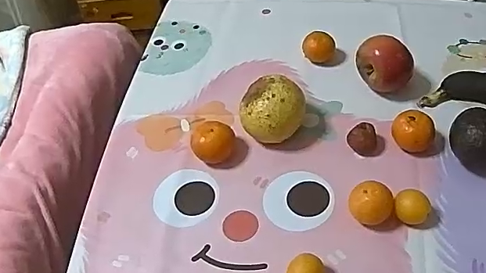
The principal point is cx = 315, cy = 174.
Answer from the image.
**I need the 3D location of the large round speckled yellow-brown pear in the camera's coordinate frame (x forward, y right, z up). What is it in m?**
(0.470, -0.042, 0.073)

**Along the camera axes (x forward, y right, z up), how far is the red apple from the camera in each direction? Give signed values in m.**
(0.510, 0.077, 0.126)

